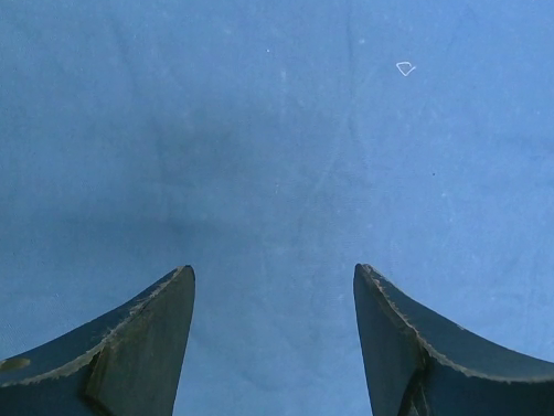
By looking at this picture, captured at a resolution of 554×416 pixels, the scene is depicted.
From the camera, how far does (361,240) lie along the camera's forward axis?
237 millimetres

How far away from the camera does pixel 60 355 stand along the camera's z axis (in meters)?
0.08

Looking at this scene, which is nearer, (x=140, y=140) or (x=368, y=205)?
(x=140, y=140)

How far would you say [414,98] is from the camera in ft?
0.76

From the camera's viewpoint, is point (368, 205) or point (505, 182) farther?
point (505, 182)

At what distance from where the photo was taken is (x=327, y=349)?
24.3 cm

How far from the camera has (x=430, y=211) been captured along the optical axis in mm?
253

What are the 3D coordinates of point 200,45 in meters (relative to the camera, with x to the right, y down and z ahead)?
(-0.033, -0.071, 0.187)

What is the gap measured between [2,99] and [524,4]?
283 mm

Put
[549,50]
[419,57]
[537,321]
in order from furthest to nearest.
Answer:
[537,321]
[549,50]
[419,57]

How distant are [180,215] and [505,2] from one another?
0.23 metres

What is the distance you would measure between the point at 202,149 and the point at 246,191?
0.03 meters

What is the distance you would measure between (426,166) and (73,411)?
0.724 feet

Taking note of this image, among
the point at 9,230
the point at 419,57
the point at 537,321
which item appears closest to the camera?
the point at 9,230

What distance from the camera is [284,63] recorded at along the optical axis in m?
0.20

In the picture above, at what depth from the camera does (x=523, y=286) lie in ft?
0.98

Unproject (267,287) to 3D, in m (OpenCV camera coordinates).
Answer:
(-0.005, 0.040, 0.221)

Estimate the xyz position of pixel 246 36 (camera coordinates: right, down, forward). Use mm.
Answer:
(-14, -77, 193)

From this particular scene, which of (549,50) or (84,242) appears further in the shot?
(549,50)

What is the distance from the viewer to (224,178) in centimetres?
20.3

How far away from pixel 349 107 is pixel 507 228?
0.15 m

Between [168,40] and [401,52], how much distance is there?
0.12m

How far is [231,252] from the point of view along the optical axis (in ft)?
0.69
